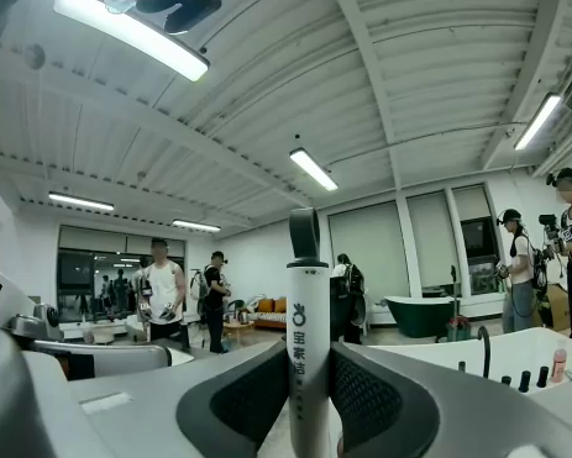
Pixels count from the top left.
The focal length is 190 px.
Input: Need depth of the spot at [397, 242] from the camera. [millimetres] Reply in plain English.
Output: In this image, the depth of the spot at [397, 242] is roughly 3180mm.
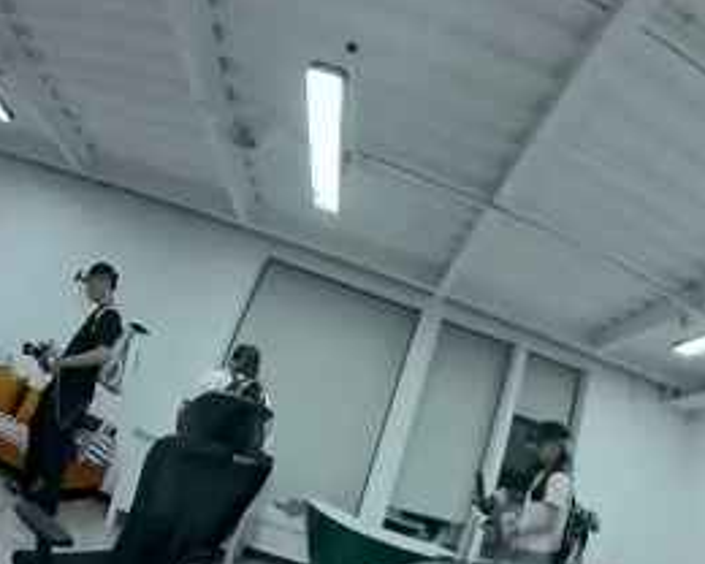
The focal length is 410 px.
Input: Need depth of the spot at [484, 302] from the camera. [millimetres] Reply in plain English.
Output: In this image, the depth of the spot at [484, 302] is roughly 3541mm.
